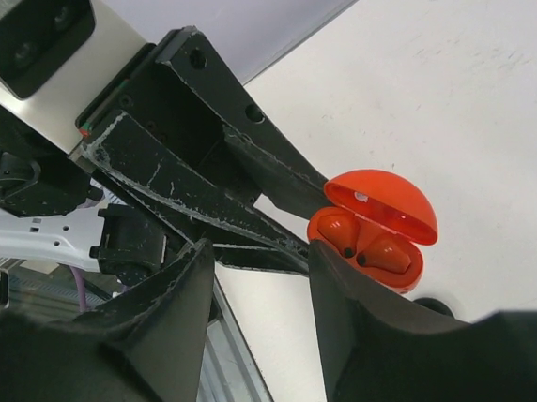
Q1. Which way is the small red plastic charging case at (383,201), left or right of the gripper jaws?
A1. right

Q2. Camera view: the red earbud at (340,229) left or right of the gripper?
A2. right

